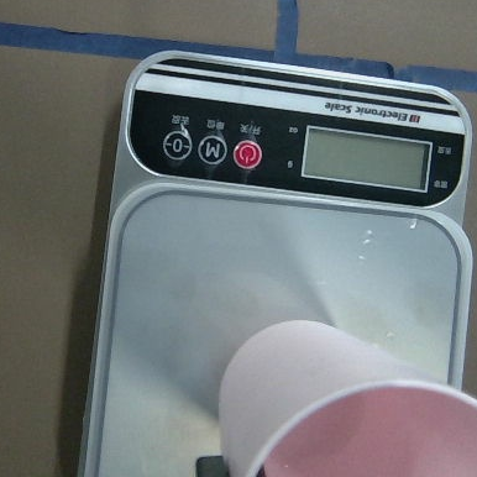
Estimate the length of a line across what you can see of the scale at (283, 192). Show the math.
Real span ≈ 14.4 cm
Opposite edges: (105, 261), (467, 303)
Apparent span = √((467 − 105)² + (303 − 261)²) = 364 px
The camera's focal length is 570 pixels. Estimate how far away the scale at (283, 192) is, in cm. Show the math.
Depth = focal length × real span ÷ apparent span = 570 × 14.4 ÷ 364 = 22.5 cm
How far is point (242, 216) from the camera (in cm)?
22.4
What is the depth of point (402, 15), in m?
0.264
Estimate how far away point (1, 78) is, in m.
0.251
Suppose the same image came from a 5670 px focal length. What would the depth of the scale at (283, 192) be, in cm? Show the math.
Depth = focal length × real span ÷ apparent span = 5670 × 14.4 ÷ 364 = 224.3 cm
